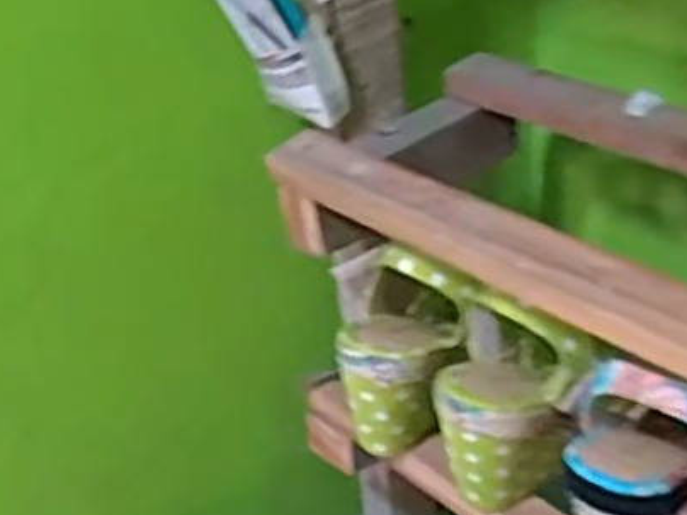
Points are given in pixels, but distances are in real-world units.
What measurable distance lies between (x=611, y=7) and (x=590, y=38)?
0.105 feet

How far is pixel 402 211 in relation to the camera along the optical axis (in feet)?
2.106

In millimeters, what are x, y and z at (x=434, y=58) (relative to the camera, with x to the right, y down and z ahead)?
(73, -160, 893)

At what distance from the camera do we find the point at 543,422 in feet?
2.129

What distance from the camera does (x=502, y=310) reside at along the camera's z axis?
25.97 inches

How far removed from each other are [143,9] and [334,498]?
47.1cm

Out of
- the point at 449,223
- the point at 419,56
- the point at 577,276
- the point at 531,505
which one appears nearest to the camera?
the point at 577,276

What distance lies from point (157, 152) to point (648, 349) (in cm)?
39.6

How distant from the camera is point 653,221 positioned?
3.084 feet

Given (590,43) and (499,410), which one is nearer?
(499,410)

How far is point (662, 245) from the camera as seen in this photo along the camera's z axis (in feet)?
3.105

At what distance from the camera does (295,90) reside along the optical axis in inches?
28.37

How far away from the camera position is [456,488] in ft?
2.309

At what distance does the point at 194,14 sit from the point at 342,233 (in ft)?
0.609

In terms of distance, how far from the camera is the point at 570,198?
99.1 centimetres

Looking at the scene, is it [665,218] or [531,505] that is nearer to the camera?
[531,505]

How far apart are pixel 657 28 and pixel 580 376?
36.5 cm

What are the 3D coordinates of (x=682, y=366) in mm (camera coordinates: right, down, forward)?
(154, 50, 514)

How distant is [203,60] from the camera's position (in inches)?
30.11

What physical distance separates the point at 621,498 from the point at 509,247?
14.0cm

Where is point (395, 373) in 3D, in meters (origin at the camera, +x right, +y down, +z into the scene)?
(0.032, 0.072, 0.692)

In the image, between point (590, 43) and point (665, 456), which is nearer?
point (665, 456)

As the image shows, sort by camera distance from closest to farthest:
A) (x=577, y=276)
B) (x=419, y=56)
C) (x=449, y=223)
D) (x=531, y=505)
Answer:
(x=577, y=276)
(x=449, y=223)
(x=531, y=505)
(x=419, y=56)
